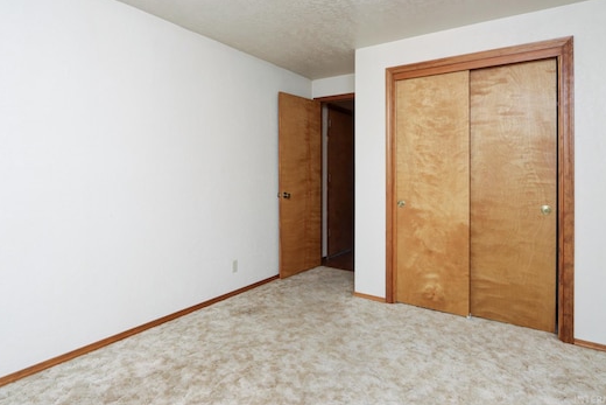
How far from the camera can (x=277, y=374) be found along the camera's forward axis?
228 cm

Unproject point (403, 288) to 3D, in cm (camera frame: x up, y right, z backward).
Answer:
(-80, 93, -354)

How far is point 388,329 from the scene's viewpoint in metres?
2.96

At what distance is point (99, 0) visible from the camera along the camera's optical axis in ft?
7.93

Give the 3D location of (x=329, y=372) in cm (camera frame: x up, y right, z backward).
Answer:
(-104, 15, -231)

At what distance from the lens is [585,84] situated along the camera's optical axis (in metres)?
2.67

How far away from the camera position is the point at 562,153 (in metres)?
2.78

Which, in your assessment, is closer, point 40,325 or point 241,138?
point 40,325

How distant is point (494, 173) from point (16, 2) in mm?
3545

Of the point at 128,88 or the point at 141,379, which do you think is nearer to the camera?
the point at 141,379

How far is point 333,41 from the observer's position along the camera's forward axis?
3365 mm

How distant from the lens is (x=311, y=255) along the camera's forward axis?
475 centimetres

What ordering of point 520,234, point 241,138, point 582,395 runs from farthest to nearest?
point 241,138 > point 520,234 > point 582,395

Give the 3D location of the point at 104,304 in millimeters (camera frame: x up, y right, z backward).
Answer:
(-708, -1396, -2558)

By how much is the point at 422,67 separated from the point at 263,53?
155cm

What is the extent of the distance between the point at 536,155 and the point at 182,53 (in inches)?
117

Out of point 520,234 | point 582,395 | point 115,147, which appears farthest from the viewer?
point 520,234

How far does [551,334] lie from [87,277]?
3395 mm

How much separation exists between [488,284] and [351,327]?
124cm

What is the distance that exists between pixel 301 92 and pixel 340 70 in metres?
0.57

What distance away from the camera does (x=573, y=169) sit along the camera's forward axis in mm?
2737

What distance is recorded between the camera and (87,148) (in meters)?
2.42
